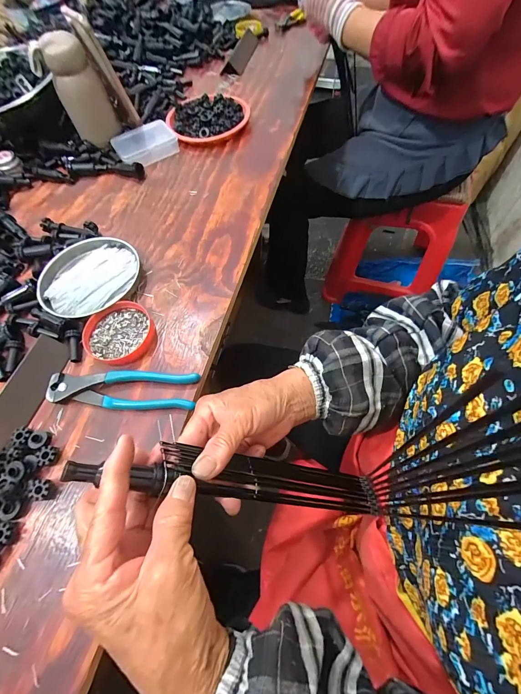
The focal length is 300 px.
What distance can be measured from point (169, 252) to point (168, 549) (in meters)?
0.37

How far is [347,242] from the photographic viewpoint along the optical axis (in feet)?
4.16

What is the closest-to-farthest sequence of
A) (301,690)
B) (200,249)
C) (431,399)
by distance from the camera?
(301,690), (431,399), (200,249)

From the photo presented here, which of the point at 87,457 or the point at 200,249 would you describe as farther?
the point at 200,249

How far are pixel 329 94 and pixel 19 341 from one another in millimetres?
2581

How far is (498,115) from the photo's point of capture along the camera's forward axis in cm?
62.3

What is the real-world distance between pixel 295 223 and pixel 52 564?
35.86 inches

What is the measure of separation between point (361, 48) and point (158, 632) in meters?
0.85

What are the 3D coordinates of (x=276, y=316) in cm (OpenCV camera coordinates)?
(6.8, -13.4, 129.6)

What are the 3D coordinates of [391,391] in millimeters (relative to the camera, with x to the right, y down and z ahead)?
(135, 46, 305)

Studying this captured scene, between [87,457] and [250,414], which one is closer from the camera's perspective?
[250,414]

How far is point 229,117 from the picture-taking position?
1.809ft

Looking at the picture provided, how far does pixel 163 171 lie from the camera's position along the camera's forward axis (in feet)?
1.73

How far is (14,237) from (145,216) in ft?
0.66

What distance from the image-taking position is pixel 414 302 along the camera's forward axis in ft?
1.02

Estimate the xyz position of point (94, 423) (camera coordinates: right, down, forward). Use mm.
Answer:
(-180, 83, 322)

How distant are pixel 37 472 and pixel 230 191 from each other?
1.503 feet

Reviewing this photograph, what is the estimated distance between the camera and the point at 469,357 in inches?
8.65

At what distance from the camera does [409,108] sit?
64.0cm

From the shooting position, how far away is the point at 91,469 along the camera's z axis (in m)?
0.20

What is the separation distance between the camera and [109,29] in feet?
2.16

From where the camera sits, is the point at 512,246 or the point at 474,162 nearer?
the point at 474,162

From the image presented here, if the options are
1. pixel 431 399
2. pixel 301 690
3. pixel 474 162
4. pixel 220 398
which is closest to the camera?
pixel 301 690
